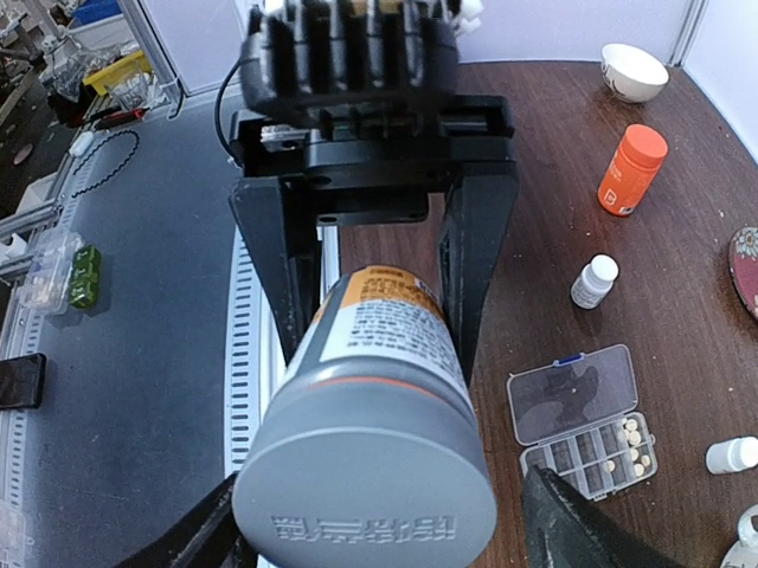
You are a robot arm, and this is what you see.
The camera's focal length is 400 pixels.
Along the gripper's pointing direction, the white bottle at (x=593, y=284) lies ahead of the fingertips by 10 inches.
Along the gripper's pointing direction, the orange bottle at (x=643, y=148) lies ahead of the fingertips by 12 inches.
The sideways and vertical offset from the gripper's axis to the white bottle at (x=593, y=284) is 8 inches to the right and 2 inches down.
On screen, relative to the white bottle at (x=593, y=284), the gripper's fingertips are lower.
